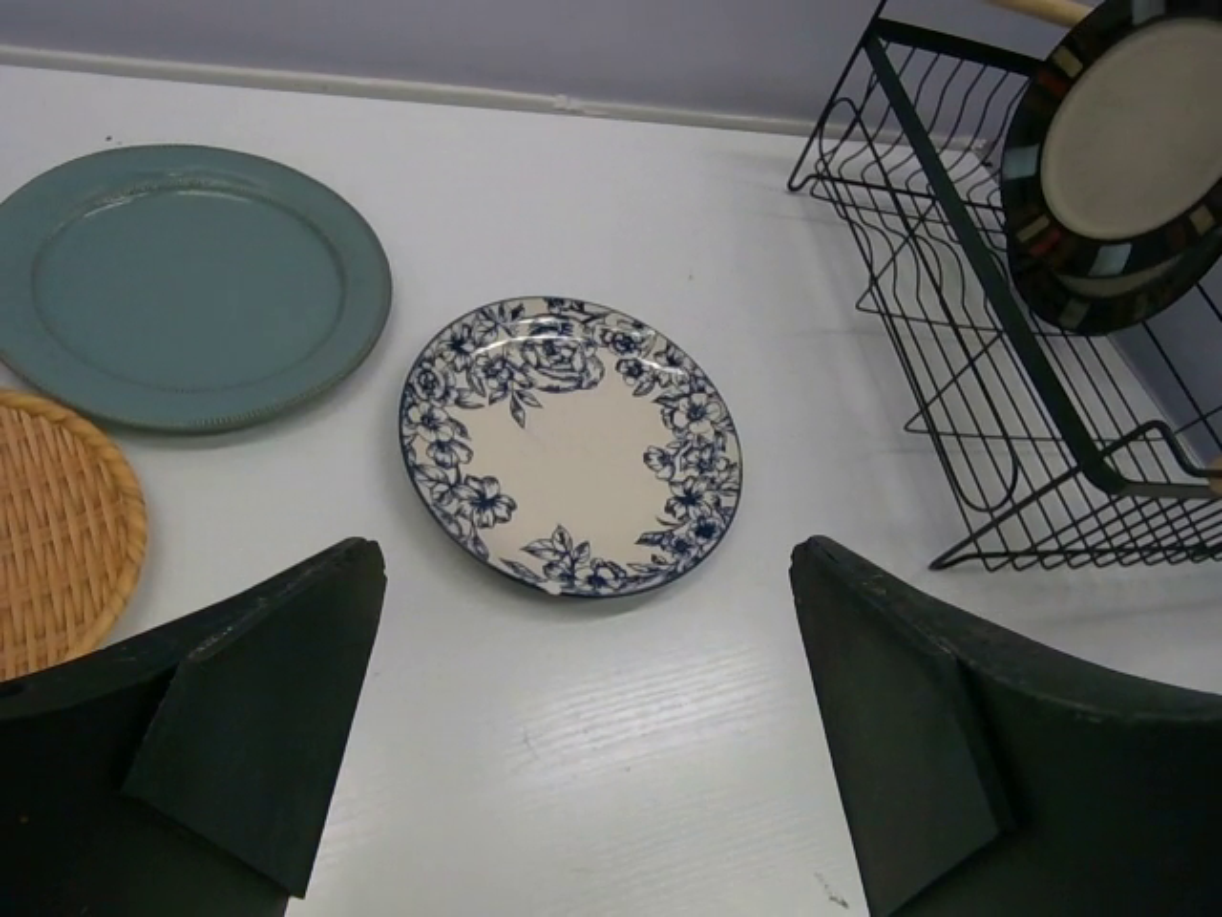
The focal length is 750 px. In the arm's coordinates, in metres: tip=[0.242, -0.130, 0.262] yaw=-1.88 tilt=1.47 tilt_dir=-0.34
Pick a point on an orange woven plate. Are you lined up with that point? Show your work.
Orange woven plate: pixel (73, 530)
Where the gripper would land if lowered straight down: (451, 787)
Offset right in the image ≈ -0.192 m
Offset up in the image ≈ 0.101 m
Image right, in the arm's axes = (cos(yaw), sin(yaw)) = (cos(-1.88), sin(-1.88)) = (-0.304, -0.953)
Image up, in the arm's axes = (-sin(yaw), cos(yaw)) = (0.953, -0.304)
Move = offset right × image right + offset up × image up = -0.192 × (-0.304, -0.953) + 0.101 × (0.953, -0.304) = (0.155, 0.152) m
New position = tip + move = (0.242, -0.130) + (0.155, 0.152) = (0.397, 0.022) m
Distance to move = √(0.155² + 0.152²) = 0.217 m
Lined up (within 0.02 m)? 0.217 ≥ 0.02, so no
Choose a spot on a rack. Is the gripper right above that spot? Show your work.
Rack: pixel (1072, 472)
Where the gripper would land if lowered straight down: (451, 787)
Offset right in the image ≈ 0.308 m
Offset up in the image ≈ 0.155 m
Image right, in the arm's axes = (cos(yaw), sin(yaw)) = (cos(-1.88), sin(-1.88)) = (-0.304, -0.953)
Image up, in the arm's axes = (-sin(yaw), cos(yaw)) = (0.953, -0.304)
Move = offset right × image right + offset up × image up = 0.308 × (-0.304, -0.953) + 0.155 × (0.953, -0.304) = (0.054, -0.341) m
New position = tip + move = (0.242, -0.130) + (0.054, -0.341) = (0.296, -0.471) m
Distance to move = √(0.054² + (-0.341)²) = 0.345 m
Lined up (within 0.02 m)? 0.345 ≥ 0.02, so no
